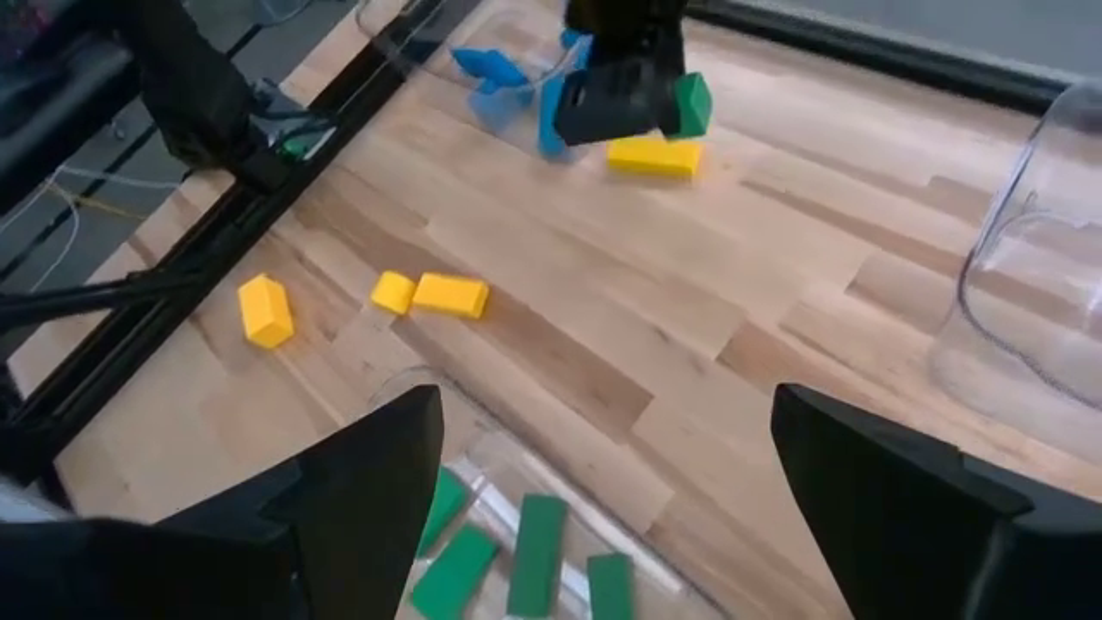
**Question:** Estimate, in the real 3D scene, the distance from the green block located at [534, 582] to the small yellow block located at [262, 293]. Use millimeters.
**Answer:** Roughly 367 millimeters

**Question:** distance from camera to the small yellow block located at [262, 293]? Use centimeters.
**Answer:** Roughly 52.7 centimeters

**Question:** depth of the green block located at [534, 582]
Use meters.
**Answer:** Roughly 0.362 meters

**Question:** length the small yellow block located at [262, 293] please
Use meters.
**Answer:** Roughly 0.071 meters

